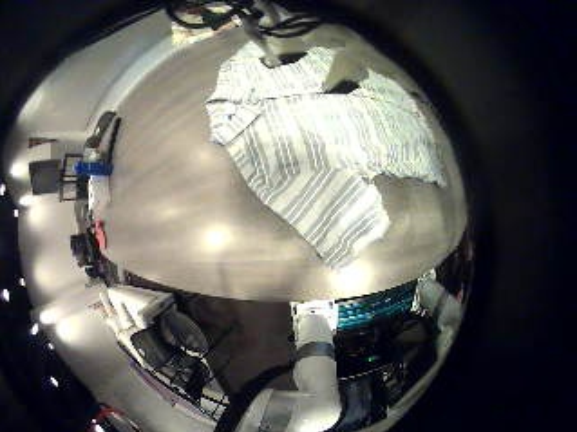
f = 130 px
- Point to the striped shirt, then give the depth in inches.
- (324, 136), 9.8 in
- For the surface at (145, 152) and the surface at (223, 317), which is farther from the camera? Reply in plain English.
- The surface at (223, 317) is farther.
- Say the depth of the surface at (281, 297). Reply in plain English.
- Estimated at 10.7 in.
